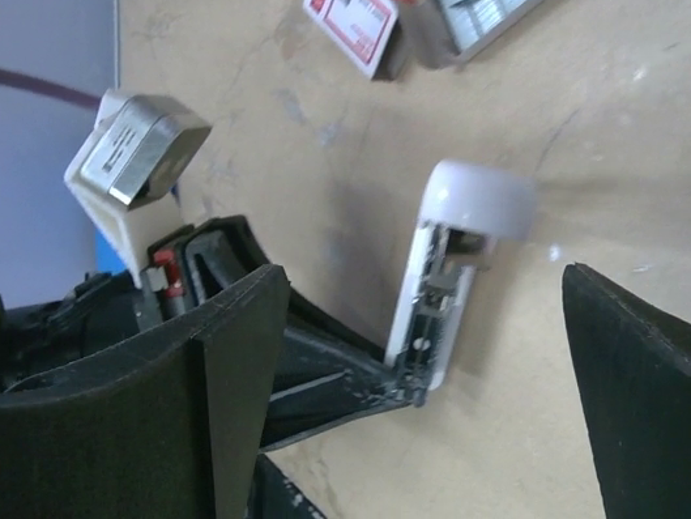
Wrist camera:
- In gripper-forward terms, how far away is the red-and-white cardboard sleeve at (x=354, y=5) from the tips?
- Still 16.7 centimetres.
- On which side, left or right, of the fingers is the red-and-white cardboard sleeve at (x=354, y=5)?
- That's left.
